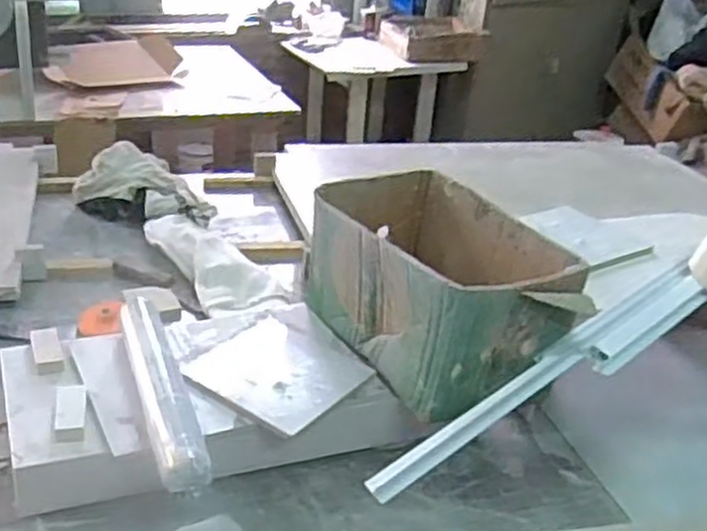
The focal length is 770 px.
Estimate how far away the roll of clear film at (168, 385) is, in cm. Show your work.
Edge pixels: (136, 296), (190, 490)
Actual size ≈ 20.2 cm
Size in the image = sqrt((190 - 136)^2 + (490 - 296)^2) = 201 px
Distance from the camera = focal length * actual size / size in the image = 770 * 20.2 / 201 = 77.4 cm
